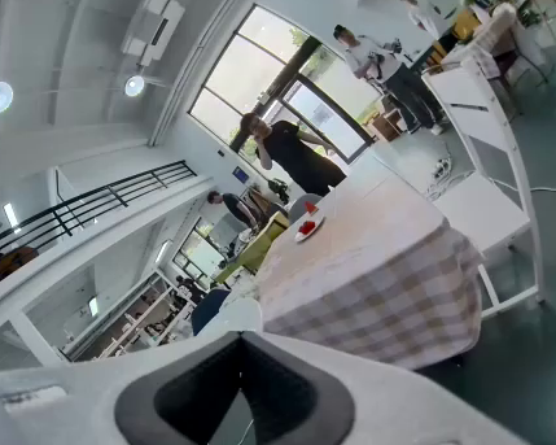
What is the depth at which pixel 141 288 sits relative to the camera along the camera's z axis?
104.51 inches

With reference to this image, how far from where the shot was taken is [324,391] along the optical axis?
2.08 inches

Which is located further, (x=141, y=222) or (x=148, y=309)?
(x=141, y=222)

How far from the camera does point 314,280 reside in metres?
0.45

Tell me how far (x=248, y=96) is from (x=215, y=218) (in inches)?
133.87

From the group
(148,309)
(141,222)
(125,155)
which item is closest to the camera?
(148,309)

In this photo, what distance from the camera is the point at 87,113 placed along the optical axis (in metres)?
2.86

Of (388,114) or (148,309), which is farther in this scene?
(388,114)

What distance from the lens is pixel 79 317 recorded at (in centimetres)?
243.2

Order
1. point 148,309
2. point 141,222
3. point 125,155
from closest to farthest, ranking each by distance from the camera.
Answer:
point 148,309, point 141,222, point 125,155

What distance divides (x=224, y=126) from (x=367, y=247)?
526.8cm

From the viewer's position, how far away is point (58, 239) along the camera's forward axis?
1.97 metres

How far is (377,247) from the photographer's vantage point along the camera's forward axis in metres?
0.36

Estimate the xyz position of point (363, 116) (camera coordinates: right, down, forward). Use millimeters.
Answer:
(1930, -2316, 4001)

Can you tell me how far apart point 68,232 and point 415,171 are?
5.02m

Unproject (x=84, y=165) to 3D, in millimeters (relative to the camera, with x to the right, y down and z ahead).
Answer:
(-4051, -1320, 2906)

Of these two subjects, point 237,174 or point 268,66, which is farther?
point 237,174

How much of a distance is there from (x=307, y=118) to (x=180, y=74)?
10.544 feet

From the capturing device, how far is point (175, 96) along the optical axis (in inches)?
161.55

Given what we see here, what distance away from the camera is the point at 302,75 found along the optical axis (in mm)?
3879

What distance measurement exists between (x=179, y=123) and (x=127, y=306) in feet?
15.59

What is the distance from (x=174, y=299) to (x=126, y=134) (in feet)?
14.87

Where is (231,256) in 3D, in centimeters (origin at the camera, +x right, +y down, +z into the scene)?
(-54.9, 40.3, 225.6)
